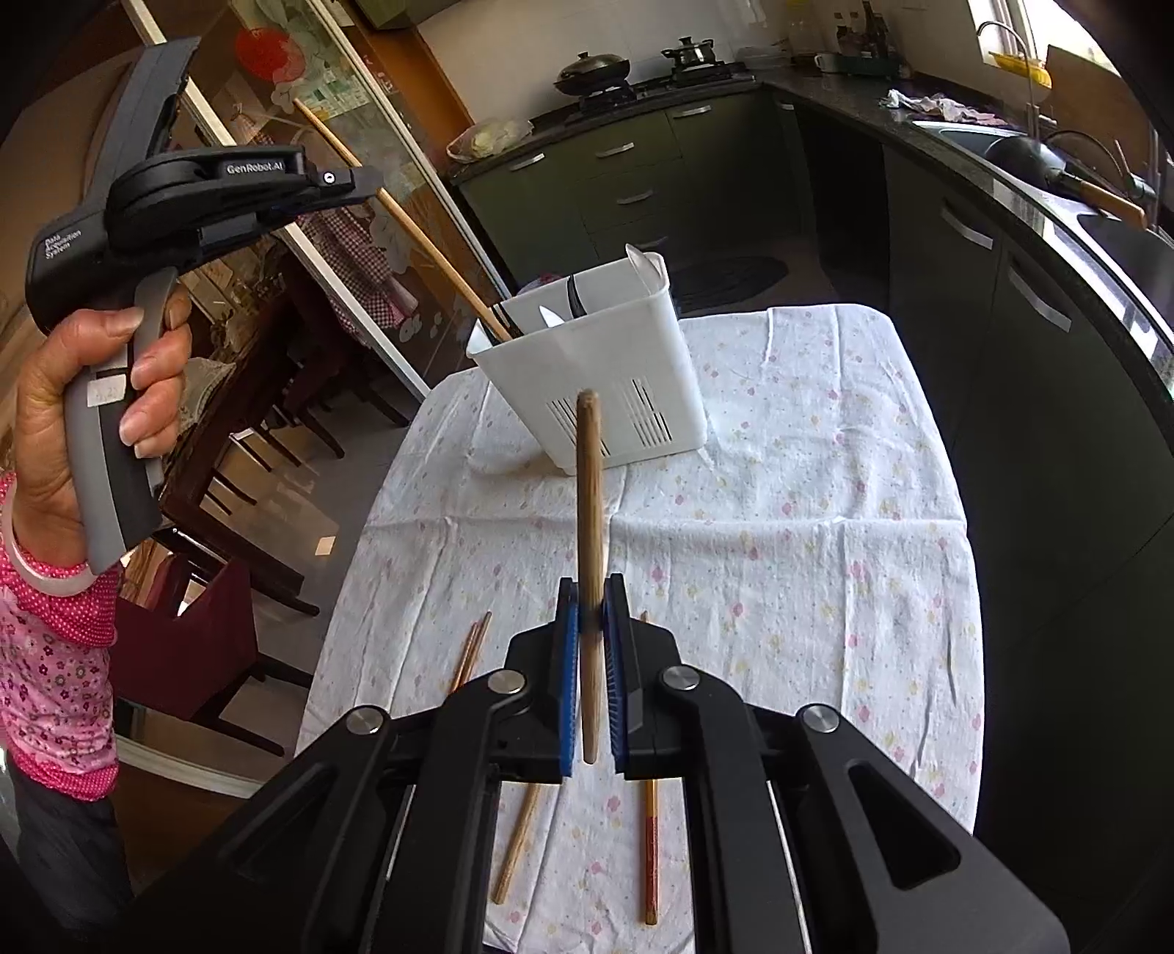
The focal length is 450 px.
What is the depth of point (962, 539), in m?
0.238
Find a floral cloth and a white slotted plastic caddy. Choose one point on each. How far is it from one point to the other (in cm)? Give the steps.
Floral cloth: pixel (800, 551), depth ~ 29.0 cm
White slotted plastic caddy: pixel (625, 349), depth ~ 29.0 cm
Offset in the image plane ~ 18.5 cm
Depth offset = 29.0 - 29.0 = 0.0 cm
Distance = sqrt(offset in the image plane**2 + depth offset**2) = sqrt(18.5**2 + 0.0**2) = 18.5 cm
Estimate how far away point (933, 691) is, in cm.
19.8
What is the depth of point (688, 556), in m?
0.325
